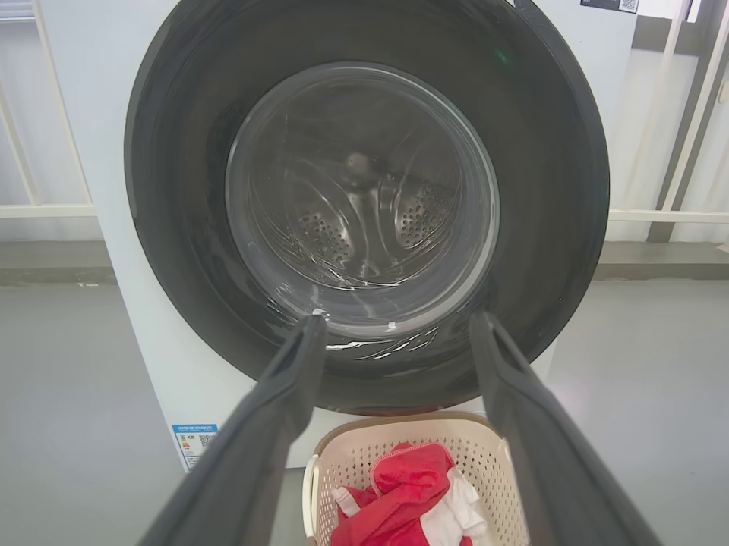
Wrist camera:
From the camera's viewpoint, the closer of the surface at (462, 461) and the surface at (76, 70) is the surface at (76, 70).
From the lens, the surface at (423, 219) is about 44.6 cm away.
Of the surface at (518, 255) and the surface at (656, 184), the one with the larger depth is the surface at (656, 184).
